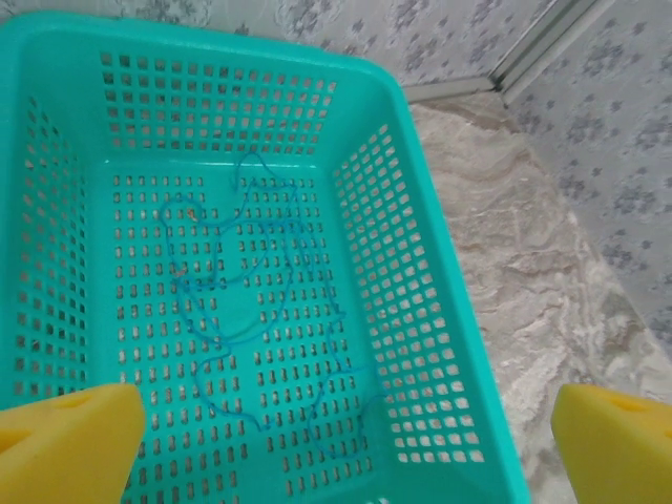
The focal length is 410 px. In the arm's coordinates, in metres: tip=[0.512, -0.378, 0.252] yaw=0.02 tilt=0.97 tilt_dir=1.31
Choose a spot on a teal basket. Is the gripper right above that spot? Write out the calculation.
Teal basket: pixel (420, 315)
Going straight down, the gripper lands at: (224, 442)
Offset right in the picture ~ 0.119 m
Offset up in the picture ~ 0.083 m
Picture right, in the arm's axes = (cos(yaw), sin(yaw)) = (cos(0.02), sin(0.02)) = (1.000, 0.020)
Picture up, in the arm's axes = (-sin(yaw), cos(yaw)) = (-0.020, 1.000)
Move = offset right * picture right + offset up * picture up = 0.119 * (1.000, 0.020) + 0.083 * (-0.020, 1.000) = (0.117, 0.085) m
New position = tip + move = (0.512, -0.378) + (0.117, 0.085) = (0.629, -0.293) m
Length of the move = sqrt(0.117**2 + 0.085**2) = 0.145 m
Lined up (within 0.02 m)? 0.145 >= 0.02, so no
